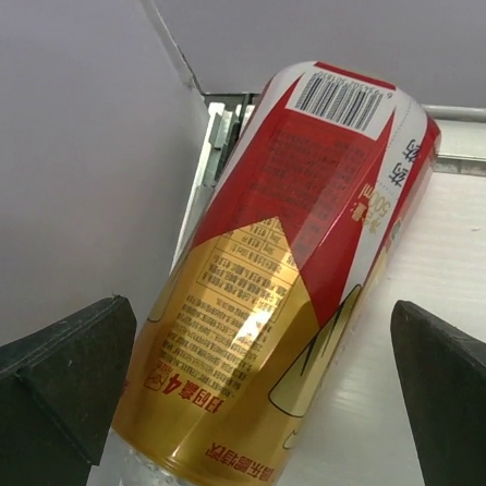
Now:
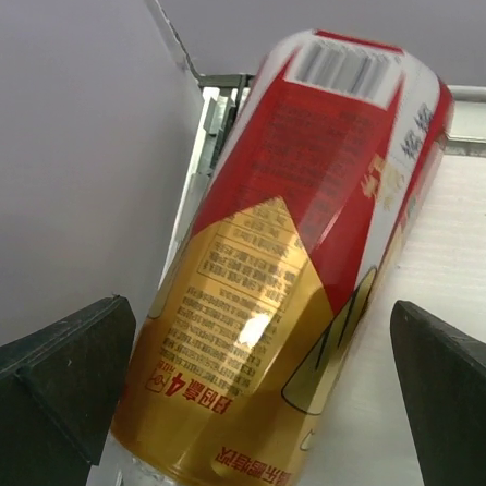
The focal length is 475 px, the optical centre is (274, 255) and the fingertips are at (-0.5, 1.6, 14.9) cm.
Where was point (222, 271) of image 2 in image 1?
[220, 282]
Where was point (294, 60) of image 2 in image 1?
[294, 89]
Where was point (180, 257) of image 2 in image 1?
[180, 267]
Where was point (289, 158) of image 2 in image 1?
[285, 181]
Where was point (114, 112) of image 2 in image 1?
[124, 129]
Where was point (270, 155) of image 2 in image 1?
[269, 177]
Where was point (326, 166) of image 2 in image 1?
[319, 190]
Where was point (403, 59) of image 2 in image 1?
[395, 95]
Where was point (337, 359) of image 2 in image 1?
[321, 367]
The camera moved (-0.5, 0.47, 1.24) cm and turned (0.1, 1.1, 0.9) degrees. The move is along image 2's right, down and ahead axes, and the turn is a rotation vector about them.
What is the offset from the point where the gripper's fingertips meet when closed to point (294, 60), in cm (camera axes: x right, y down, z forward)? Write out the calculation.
Match in image 1: (294, 89)
Lens distortion: small
With the camera's turn undone = (294, 89) rotated by (-0.1, -1.1, -0.9) degrees = (282, 90)
Parallax in y = 90 - 60 = 30 px
Pixels from centre = 90 - 255 = -165 px
Depth = (focal length · move down - pixels from centre · move ahead) / parallax = (475 · 0.47 - (-165) · 1.24) / 30 = (223.25 - (-204.6)) / 30 = 427.85 / 30 = 14.3 cm
Right of the camera = (x - centre x) · depth / focal length = (294 - 274) · 14.3 / 475 = 0.6 cm
Down from the camera = (y - centre y) · depth / focal length = (60 - 255) · 14.3 / 475 = -5.9 cm
From the fingertips = (right, down, depth) - fingertips = (0.6, -5.9, 14.3) - (-0.5, 1.6, 14.9) = (1.1, -7.5, -0.6) cm
If I closed now, would that point be between the fingertips? no
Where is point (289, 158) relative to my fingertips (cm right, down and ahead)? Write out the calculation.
Match in image 1: (285, 181)
Lens distortion: small
With the camera's turn undone = (285, 181) rotated by (-0.1, -1.1, -0.9) degrees = (275, 182)
Parallax in y = 182 - 158 = 24 px
Pixels from centre = 182 - 255 = -73 px
Depth = (focal length · move down - pixels from centre · move ahead) / parallax = (475 · 0.47 - (-73) · 1.24) / 24 = (223.25 - (-90.52)) / 24 = 313.77 / 24 = 13.1 cm
Right of the camera = (x - centre x) · depth / focal length = (289 - 274) · 13.1 / 475 = 0.4 cm
Down from the camera = (y - centre y) · depth / focal length = (158 - 255) · 13.1 / 475 = -2.7 cm
From the fingertips = (right, down, depth) - fingertips = (0.4, -2.7, 13.1) - (-0.5, 1.6, 14.9) = (0.9, -4.3, -1.8) cm
If I closed now, would that point be between the fingertips? no
